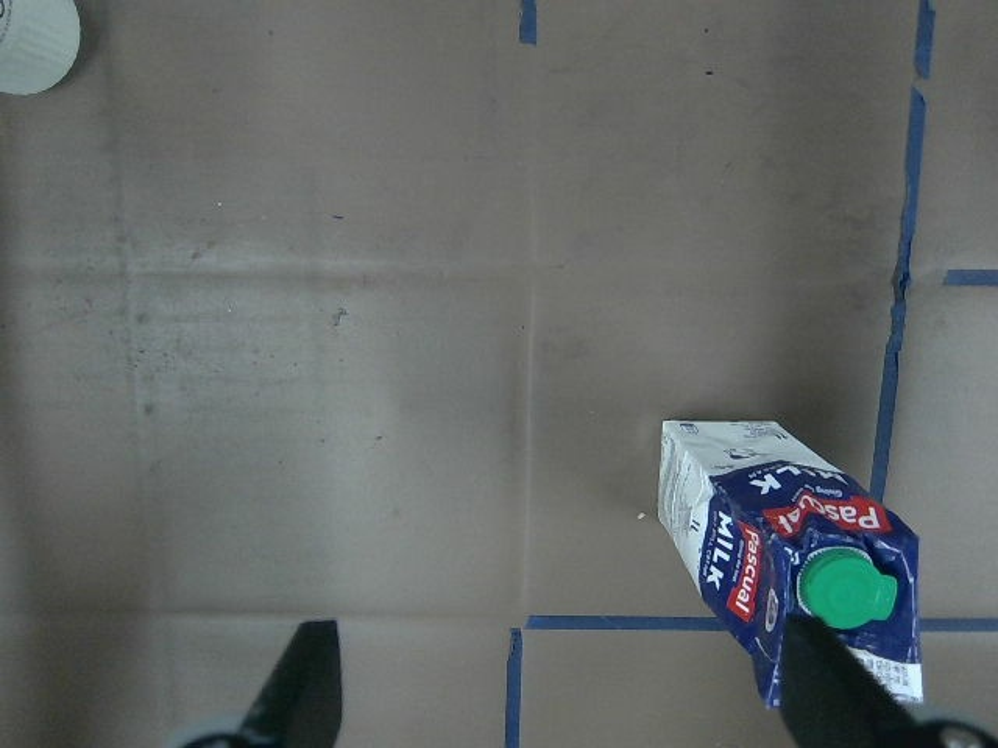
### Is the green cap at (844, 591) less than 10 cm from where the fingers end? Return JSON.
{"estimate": false}

